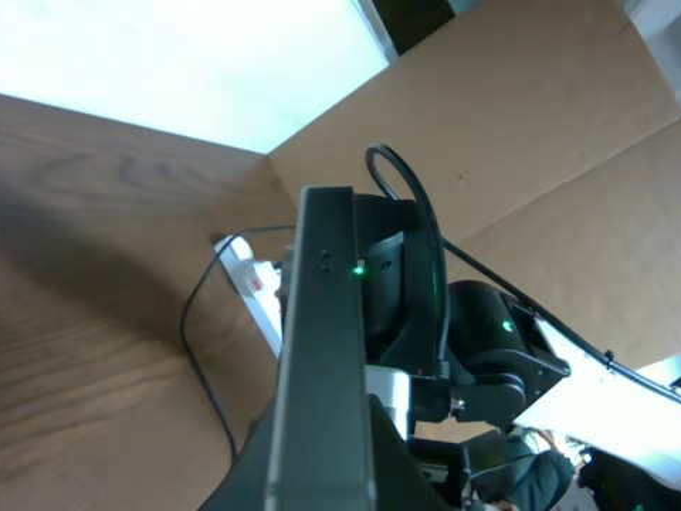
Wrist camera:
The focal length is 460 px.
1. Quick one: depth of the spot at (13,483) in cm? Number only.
31.2
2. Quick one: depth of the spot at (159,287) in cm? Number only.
54.7
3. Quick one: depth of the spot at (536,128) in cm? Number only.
92.4
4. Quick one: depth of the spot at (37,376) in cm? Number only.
36.3
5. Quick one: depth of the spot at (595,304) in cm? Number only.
93.4
